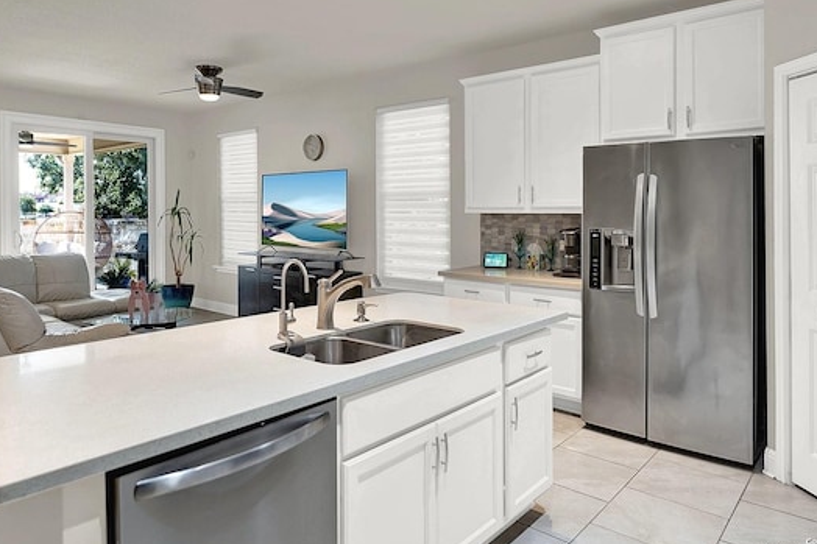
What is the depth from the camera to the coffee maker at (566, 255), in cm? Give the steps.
Edge pixels: (570, 227), (567, 276)
Physical span across the view ~ 33.6 cm
Apparent span = sqrt((570 - 567)**2 + (276 - 227)**2) = 49 px
Focal length ~ 590 px
Distance from the camera = focal length * physical span / apparent span = 590 * 33.6 / 49 = 404.6 cm
